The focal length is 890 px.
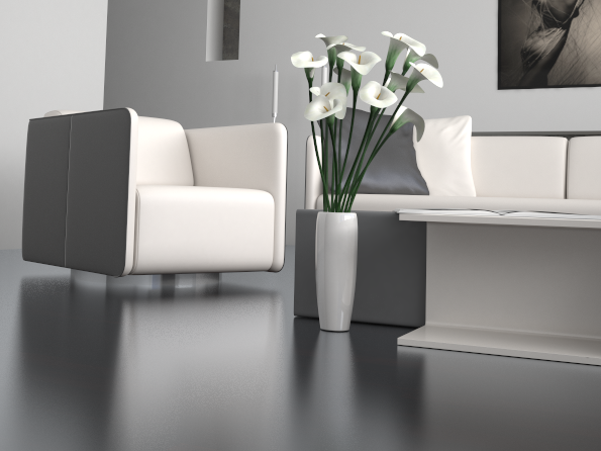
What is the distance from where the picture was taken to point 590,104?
6112 millimetres

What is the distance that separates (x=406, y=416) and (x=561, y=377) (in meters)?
0.54

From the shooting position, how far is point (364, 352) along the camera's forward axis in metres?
2.09

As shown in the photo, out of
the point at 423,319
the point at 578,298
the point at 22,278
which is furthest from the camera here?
the point at 22,278

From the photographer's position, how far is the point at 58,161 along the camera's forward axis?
3.54 metres

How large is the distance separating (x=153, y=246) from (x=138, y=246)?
57 millimetres

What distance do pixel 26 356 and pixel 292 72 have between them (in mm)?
5371

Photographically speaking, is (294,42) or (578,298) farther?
(294,42)

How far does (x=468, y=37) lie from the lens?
643cm

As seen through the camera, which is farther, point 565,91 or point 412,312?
point 565,91

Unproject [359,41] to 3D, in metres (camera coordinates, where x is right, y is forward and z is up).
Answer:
(0.45, 6.76, 1.40)

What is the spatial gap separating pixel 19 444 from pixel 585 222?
136 cm

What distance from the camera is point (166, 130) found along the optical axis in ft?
13.1

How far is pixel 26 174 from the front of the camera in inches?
148

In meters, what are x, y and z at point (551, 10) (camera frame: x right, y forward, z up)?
(1.73, 6.19, 1.49)

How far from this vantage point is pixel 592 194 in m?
4.34

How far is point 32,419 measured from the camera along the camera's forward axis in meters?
1.34

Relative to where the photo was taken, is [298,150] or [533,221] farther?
[298,150]

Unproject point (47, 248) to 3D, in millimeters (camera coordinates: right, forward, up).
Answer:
(-1030, 3590, -95)

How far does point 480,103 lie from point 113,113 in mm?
3768

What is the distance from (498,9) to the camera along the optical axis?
6.33 meters

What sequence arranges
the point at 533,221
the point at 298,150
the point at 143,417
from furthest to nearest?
the point at 298,150, the point at 533,221, the point at 143,417

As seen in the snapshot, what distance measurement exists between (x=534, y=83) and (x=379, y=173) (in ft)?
7.84
